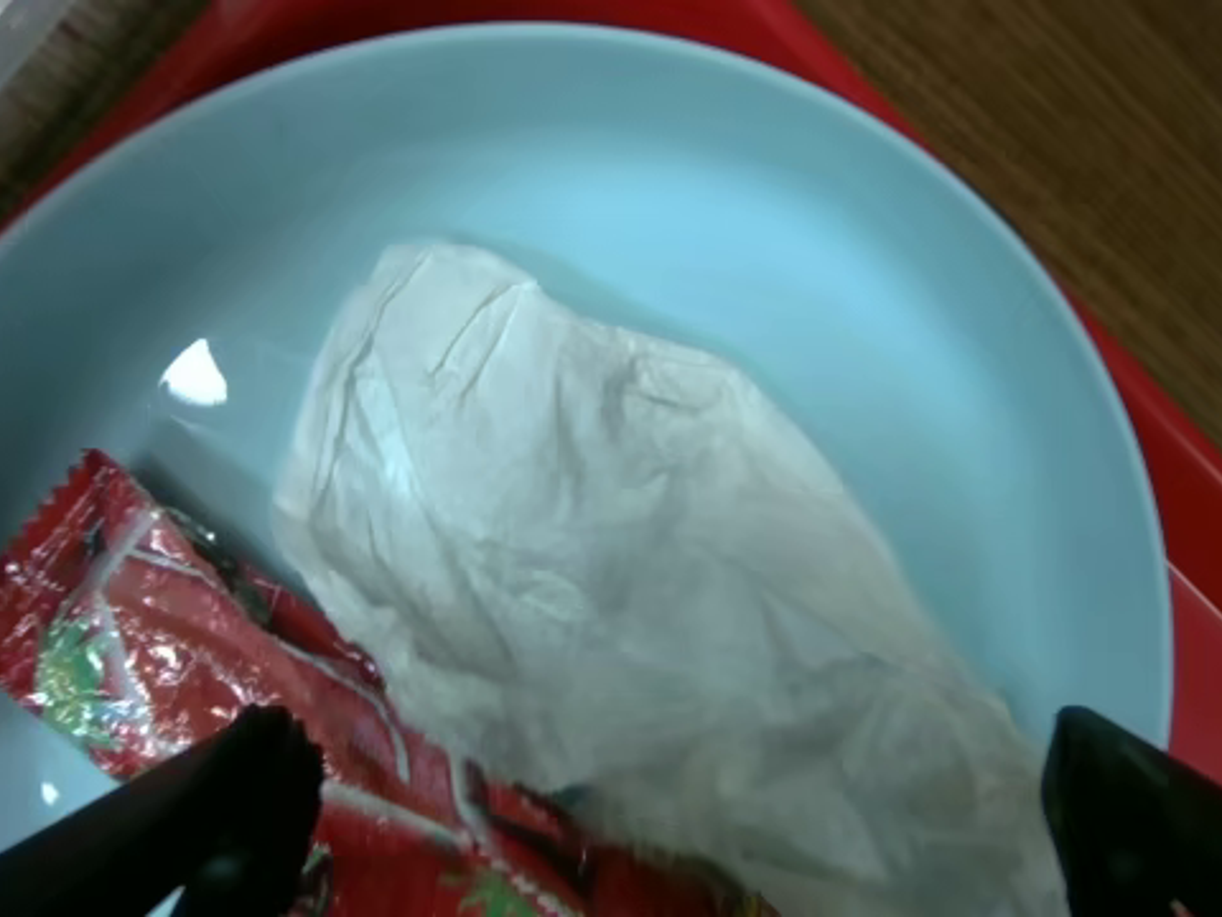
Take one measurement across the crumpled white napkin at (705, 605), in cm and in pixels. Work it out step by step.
Actual span ~ 6.9 cm
Opposite edges: (587, 824), (801, 430)
Apparent span = sqrt((801 - 587)**2 + (824 - 430)**2) = 448 px
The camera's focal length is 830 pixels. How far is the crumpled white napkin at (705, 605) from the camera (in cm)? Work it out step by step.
Depth = focal length * actual span / apparent span = 830 * 6.9 / 448 = 12.8 cm
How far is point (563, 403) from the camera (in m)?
0.12
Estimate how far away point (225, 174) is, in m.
0.10
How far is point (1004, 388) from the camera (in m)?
0.13
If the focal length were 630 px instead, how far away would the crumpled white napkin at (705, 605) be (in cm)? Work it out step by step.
Depth = focal length * actual span / apparent span = 630 * 6.9 / 448 = 9.7 cm
